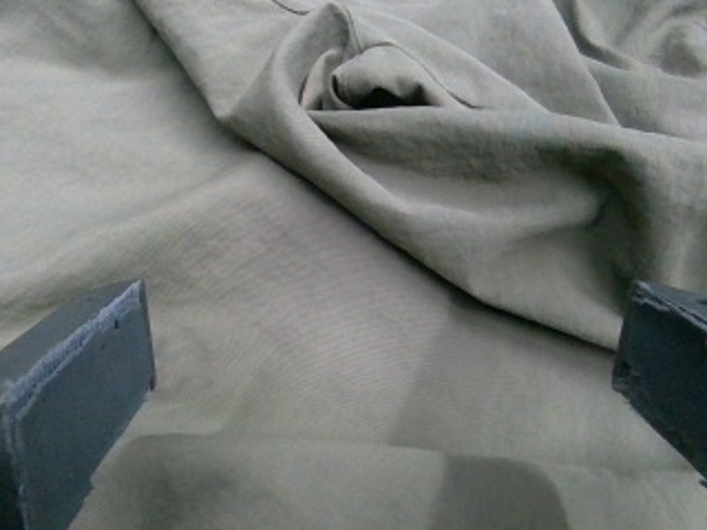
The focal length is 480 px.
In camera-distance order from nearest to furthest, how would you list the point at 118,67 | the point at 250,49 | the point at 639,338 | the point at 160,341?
1. the point at 639,338
2. the point at 160,341
3. the point at 250,49
4. the point at 118,67

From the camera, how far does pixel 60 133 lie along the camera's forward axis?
0.17 m

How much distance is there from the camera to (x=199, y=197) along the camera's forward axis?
0.489ft

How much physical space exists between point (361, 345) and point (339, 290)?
2.0 centimetres

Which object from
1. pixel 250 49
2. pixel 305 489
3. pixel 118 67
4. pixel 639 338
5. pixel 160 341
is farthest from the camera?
pixel 118 67

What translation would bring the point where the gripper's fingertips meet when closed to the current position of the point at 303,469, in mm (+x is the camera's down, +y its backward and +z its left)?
(42, -2, 19)

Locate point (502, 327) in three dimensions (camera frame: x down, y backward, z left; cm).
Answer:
(2.1, -16.2, -5.0)

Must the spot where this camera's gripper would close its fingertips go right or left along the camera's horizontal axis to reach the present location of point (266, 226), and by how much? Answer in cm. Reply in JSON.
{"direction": "left", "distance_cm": 3.5}

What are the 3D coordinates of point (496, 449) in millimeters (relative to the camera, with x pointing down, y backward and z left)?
(53, -139, -41)

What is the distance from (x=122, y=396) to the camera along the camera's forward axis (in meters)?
0.08

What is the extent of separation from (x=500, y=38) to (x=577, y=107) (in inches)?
1.57

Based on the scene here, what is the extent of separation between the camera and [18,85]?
18.5 cm

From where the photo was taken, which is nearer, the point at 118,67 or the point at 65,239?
the point at 65,239

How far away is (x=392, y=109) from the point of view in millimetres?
143

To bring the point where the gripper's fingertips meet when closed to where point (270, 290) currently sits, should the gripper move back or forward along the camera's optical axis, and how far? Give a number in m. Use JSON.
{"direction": "forward", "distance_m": 0.039}

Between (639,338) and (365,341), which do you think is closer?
(639,338)

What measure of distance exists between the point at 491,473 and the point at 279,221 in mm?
95

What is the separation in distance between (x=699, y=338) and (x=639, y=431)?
3.65 inches

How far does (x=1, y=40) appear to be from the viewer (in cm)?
19.5

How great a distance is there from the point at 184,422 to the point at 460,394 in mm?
80

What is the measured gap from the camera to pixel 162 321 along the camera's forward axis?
0.14m

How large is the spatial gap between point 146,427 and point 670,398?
108mm

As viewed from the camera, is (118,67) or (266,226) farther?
(118,67)

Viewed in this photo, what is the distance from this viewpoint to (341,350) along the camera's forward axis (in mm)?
147

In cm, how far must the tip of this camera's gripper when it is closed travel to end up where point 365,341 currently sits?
4.0

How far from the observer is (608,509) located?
0.417ft

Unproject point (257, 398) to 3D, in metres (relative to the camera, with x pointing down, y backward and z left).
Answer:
(0.038, -0.134, 0.027)
